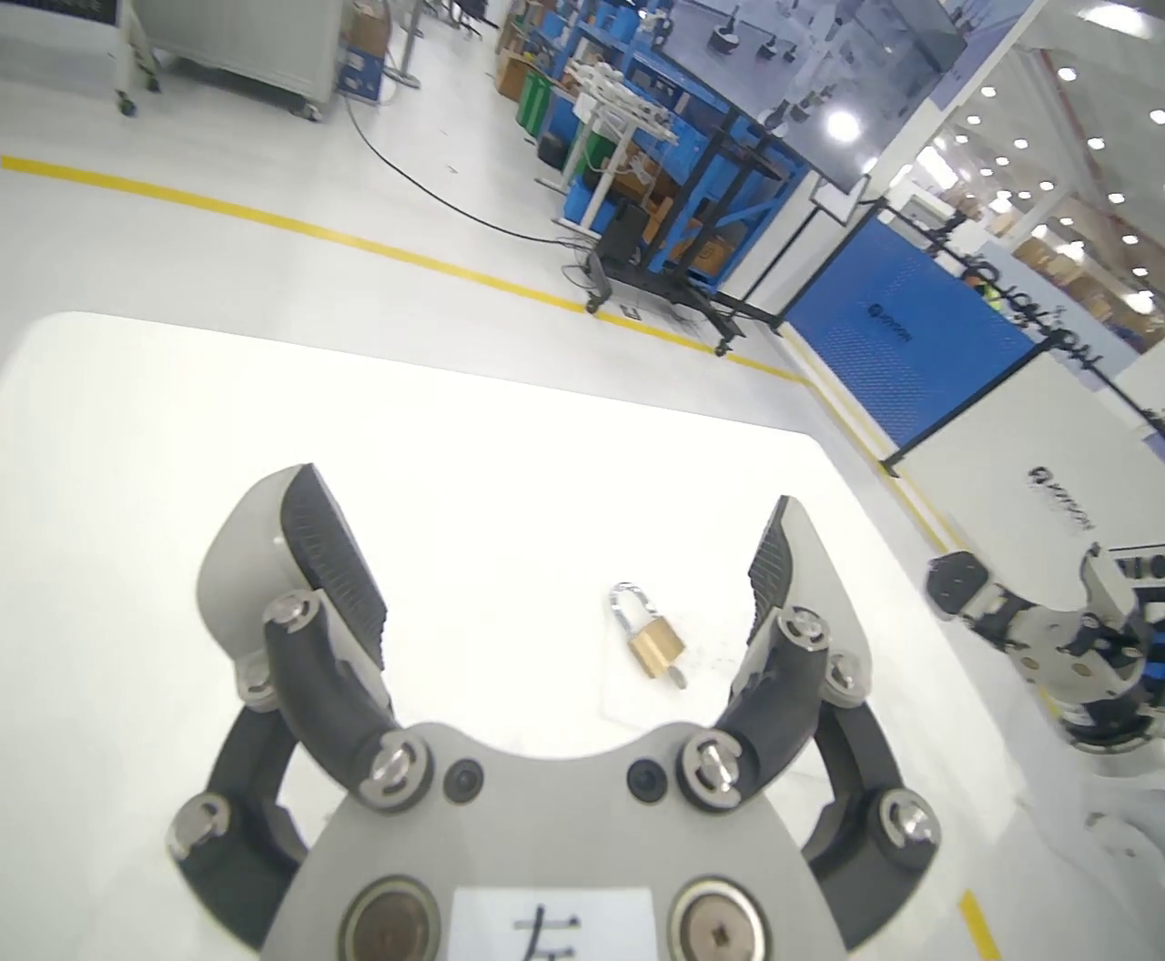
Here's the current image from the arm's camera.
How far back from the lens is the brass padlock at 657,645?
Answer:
Roughly 351mm.
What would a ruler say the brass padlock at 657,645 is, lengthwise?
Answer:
Looks like 99mm.
